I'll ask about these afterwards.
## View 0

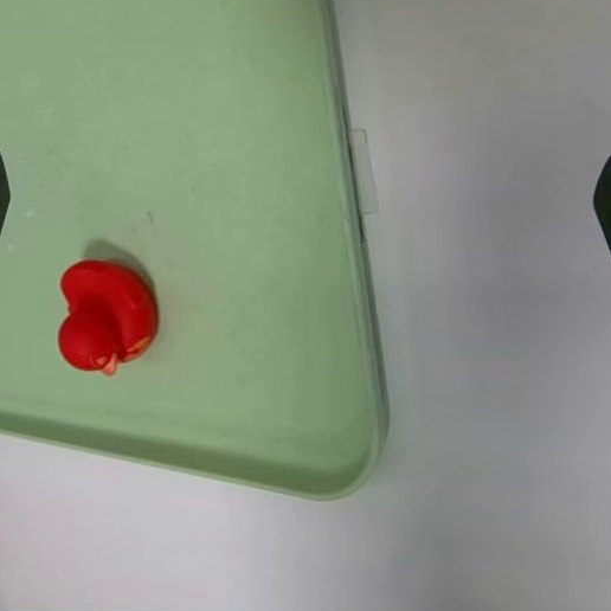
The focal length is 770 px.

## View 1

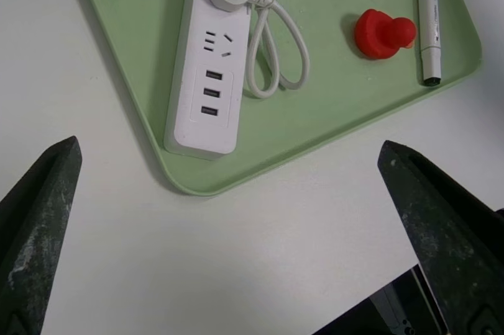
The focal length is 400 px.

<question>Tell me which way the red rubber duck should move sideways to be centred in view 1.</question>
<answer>left</answer>
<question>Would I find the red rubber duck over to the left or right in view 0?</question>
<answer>left</answer>
